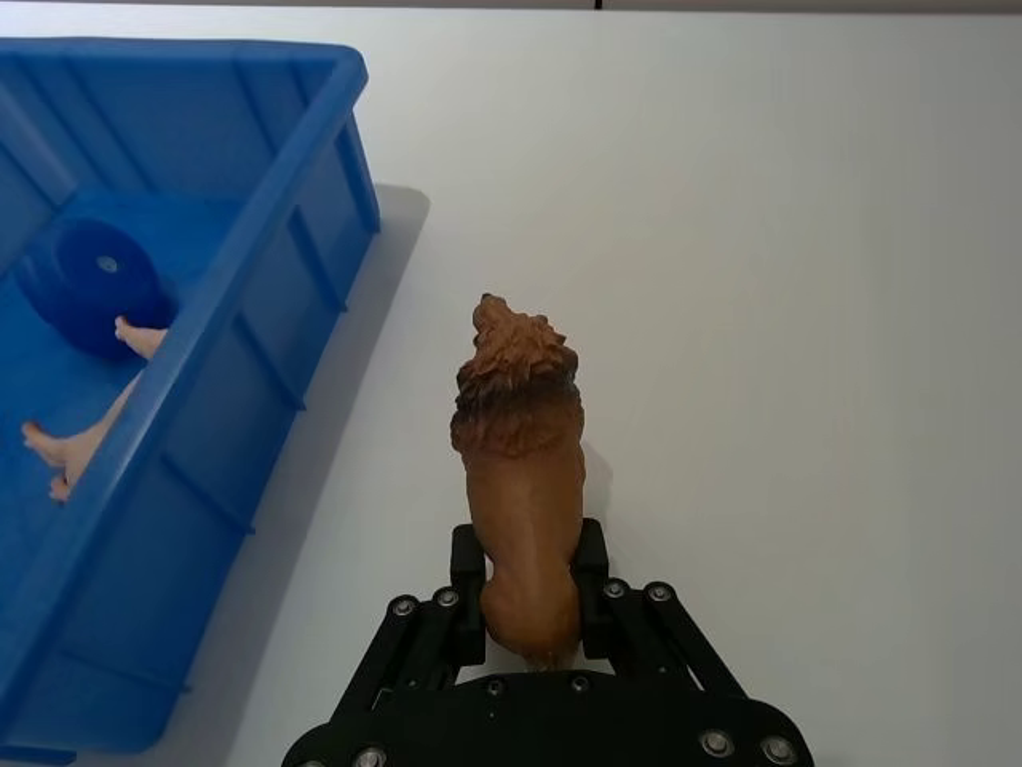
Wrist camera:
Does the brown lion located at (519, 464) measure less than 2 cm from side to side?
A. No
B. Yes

A.

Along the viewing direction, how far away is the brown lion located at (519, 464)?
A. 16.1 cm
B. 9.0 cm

A.

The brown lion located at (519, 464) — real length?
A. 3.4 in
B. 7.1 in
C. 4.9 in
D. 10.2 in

A.

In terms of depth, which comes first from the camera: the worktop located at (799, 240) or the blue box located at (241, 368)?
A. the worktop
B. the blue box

B.

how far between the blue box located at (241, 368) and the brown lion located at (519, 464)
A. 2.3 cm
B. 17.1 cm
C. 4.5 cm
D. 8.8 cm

D.

